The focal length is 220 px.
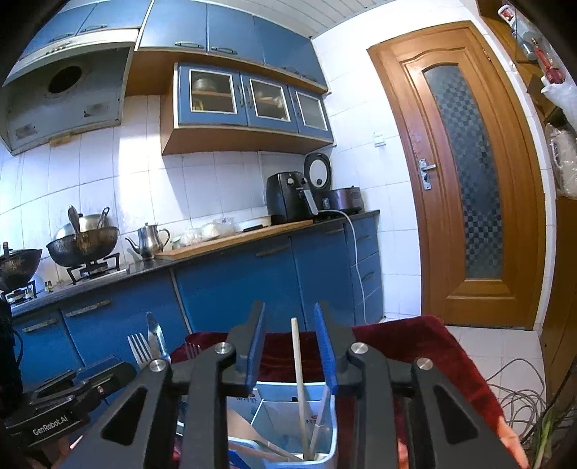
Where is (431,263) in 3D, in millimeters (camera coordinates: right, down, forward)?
(861, 78, 1137)

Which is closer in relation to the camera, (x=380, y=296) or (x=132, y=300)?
(x=132, y=300)

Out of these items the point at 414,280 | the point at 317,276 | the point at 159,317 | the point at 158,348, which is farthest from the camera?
the point at 414,280

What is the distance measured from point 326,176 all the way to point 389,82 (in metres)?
0.82

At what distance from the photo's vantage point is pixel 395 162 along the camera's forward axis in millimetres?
1177

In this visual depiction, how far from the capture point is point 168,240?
3.037 feet

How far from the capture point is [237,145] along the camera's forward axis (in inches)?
46.23

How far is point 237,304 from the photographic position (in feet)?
2.33

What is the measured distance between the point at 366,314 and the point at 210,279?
1.02m

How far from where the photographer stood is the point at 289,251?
0.87 meters

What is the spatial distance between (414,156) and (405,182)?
171mm

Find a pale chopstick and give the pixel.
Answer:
(299,379)

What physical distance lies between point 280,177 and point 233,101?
481mm

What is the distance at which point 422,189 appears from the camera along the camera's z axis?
1.08 metres

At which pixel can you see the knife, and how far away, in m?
[157, 336], 0.192 m

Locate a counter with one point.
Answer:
(234, 235)

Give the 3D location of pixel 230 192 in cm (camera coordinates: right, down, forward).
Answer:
(-34.4, -34.0, 124.1)

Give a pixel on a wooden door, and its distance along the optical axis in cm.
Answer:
(465, 180), 87.8 cm

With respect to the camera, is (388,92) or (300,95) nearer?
(388,92)

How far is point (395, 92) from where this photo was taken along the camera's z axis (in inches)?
38.95

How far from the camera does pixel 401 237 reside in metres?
1.28

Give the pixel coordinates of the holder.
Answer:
(325, 458)
